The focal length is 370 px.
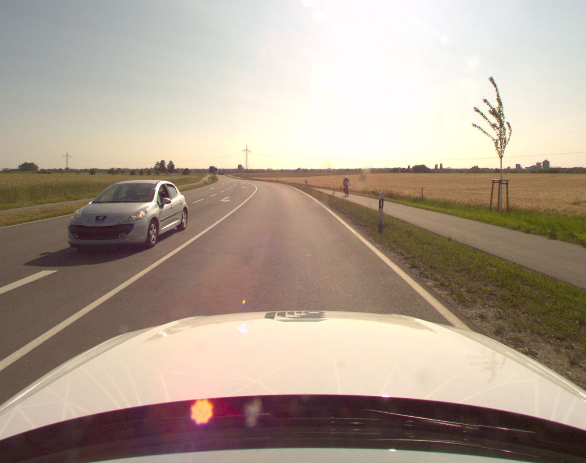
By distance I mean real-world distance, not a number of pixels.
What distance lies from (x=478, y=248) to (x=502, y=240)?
1598 millimetres

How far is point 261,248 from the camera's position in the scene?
7838 mm

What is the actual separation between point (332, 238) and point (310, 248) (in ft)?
3.47

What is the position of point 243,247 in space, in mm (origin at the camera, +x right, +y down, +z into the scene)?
(-1038, 311, 7954)

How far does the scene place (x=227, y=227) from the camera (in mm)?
10910

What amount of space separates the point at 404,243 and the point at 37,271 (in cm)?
682

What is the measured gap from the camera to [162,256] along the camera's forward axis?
23.8 feet

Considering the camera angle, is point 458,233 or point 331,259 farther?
point 458,233

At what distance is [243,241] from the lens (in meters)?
8.57

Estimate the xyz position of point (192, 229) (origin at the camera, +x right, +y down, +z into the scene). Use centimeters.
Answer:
(-292, -10, 1080)

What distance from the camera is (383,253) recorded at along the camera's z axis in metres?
7.24

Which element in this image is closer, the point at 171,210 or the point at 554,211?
the point at 171,210

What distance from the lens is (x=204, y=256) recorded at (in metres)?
7.16

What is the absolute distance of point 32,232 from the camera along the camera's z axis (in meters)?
11.0

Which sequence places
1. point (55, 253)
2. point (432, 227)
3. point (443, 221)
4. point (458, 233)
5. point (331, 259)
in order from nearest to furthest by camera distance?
1. point (331, 259)
2. point (55, 253)
3. point (458, 233)
4. point (432, 227)
5. point (443, 221)

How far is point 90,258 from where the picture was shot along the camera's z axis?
7258 millimetres

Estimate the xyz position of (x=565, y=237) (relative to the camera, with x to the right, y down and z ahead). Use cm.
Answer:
(775, 11, 1072)

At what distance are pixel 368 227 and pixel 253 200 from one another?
41.4 feet

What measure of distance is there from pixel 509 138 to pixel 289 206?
1070cm

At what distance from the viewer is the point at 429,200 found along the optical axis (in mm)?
23624

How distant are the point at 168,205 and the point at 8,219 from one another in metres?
9.42

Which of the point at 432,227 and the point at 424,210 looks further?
the point at 424,210

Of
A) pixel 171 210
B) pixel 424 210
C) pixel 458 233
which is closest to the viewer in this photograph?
pixel 171 210
